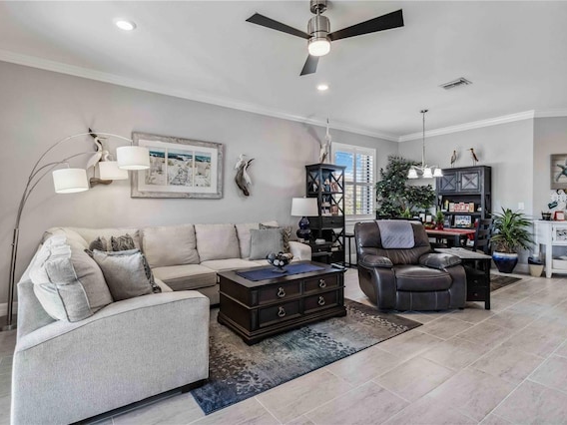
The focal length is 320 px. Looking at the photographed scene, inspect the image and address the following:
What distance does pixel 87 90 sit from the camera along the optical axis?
3.67 metres

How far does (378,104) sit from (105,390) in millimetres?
4848

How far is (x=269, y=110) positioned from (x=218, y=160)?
1258 mm

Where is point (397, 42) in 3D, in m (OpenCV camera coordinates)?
(1.09, -1.62, 3.04)

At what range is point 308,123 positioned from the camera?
5.73 m

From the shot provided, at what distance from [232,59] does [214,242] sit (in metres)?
2.22

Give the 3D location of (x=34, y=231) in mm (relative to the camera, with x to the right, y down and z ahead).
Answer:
(-2733, 213, 3417)

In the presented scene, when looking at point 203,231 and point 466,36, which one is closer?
point 466,36

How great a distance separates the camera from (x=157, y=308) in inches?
73.4

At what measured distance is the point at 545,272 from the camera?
17.1 ft

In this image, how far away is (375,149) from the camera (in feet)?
22.7

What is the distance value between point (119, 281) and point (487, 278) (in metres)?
3.68

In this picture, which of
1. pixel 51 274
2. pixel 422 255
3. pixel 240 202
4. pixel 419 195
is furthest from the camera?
pixel 419 195

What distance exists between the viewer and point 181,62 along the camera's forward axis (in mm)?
3439

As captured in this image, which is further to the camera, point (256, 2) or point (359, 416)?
point (256, 2)

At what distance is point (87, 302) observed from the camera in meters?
1.70

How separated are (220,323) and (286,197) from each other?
282 cm

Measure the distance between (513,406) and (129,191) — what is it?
4.15 m

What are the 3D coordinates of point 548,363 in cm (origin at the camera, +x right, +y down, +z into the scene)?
(198, 113, 241)

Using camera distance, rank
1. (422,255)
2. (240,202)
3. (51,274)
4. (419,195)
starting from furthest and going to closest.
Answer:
(419,195), (240,202), (422,255), (51,274)

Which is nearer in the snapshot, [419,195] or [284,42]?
[284,42]

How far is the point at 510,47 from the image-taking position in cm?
316

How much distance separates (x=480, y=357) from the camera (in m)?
2.49
